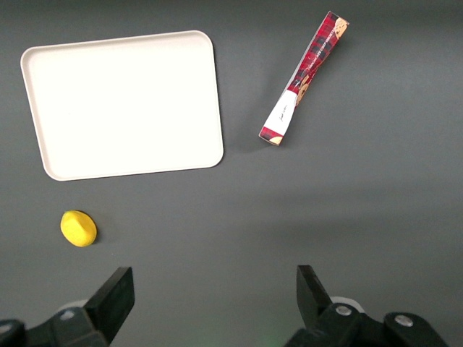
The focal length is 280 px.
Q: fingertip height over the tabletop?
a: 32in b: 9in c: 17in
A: c
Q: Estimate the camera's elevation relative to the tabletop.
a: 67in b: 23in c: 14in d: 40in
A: b
